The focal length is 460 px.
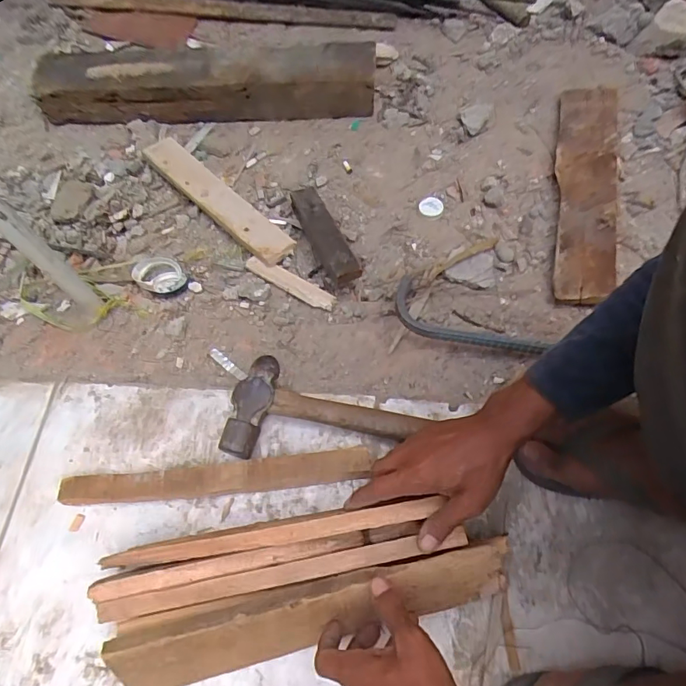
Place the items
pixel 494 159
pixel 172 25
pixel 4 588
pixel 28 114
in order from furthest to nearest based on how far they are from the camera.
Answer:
pixel 172 25
pixel 28 114
pixel 494 159
pixel 4 588

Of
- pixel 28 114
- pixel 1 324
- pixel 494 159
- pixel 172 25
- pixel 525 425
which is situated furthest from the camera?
pixel 172 25

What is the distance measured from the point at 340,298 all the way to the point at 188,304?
0.23 m

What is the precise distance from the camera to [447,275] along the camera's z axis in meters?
0.68

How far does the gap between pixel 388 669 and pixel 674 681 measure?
0.26 m

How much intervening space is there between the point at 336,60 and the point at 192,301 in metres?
0.52

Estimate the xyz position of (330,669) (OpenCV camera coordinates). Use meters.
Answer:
(-0.010, 0.258, 0.367)

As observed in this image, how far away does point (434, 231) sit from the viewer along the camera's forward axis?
737mm

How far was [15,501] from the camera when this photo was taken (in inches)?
20.67

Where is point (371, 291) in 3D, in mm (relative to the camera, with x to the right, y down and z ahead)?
(42, -77, 691)

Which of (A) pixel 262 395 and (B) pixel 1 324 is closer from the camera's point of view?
(A) pixel 262 395

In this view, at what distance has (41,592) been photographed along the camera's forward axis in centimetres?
48.0

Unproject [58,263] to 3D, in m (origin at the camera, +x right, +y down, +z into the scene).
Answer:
(-0.348, -0.097, 0.567)

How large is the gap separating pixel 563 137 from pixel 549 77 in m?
0.19

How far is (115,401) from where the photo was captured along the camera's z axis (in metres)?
0.57

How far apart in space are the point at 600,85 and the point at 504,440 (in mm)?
778

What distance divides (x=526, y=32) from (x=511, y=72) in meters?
0.12

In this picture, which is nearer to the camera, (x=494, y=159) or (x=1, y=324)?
(x=1, y=324)

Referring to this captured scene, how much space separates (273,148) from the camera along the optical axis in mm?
850

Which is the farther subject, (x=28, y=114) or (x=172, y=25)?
(x=172, y=25)

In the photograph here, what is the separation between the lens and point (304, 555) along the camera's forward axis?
43.6 centimetres

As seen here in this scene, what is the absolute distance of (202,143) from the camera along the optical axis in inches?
33.77

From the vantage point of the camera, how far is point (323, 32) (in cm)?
96.3
